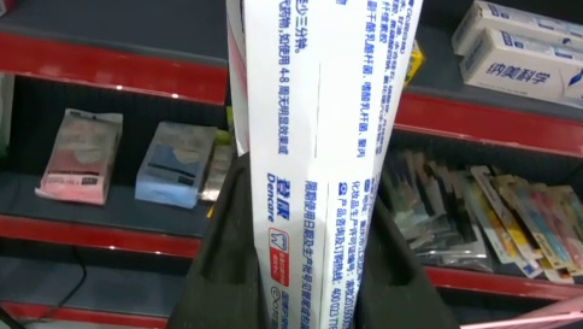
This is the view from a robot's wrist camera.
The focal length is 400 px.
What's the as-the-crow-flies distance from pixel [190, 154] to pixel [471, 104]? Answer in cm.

Roughly 52.8 cm in a straight line.

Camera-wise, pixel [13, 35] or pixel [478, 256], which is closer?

The closer one is pixel [13, 35].

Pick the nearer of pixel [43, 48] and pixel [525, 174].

Closer: pixel [43, 48]

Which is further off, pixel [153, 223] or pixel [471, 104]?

Pixel [153, 223] is further away.

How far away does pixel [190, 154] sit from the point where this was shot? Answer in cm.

It's about 80.1 cm away.

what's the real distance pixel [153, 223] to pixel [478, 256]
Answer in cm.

They're about 63.6 cm apart.

